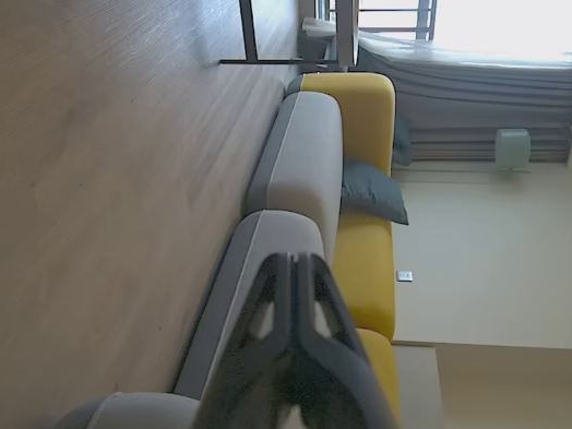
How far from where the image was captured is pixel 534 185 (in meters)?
3.81

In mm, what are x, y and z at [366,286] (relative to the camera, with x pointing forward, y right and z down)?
(2431, 361, 326)

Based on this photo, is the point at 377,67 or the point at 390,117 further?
the point at 377,67

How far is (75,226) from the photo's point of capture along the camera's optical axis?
0.94 meters

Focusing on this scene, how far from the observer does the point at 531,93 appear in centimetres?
374.0

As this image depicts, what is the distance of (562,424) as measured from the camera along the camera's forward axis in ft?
8.60

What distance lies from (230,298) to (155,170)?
1.500 feet

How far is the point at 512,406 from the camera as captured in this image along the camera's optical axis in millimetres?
2711

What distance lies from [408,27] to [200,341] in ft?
10.26

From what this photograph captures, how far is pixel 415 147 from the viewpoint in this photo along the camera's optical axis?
403.8 cm

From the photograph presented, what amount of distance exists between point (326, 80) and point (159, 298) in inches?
82.05

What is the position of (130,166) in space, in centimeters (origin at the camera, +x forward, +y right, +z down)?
(115.5, -33.6, -10.5)

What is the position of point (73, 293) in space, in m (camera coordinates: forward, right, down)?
(0.943, -0.370, 0.135)

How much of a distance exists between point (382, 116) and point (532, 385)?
1.67 metres

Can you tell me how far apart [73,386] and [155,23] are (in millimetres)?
820

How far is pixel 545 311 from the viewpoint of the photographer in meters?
2.78

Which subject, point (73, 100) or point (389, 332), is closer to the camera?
point (73, 100)

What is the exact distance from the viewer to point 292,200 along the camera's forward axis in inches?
81.64

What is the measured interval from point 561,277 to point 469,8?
6.550 feet

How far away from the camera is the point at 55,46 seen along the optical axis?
0.87 meters

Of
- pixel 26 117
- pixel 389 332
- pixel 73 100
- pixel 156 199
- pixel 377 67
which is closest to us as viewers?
pixel 26 117

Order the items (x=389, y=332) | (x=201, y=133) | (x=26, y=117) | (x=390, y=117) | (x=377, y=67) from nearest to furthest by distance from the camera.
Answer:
1. (x=26, y=117)
2. (x=201, y=133)
3. (x=389, y=332)
4. (x=390, y=117)
5. (x=377, y=67)

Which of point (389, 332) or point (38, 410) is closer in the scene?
point (38, 410)
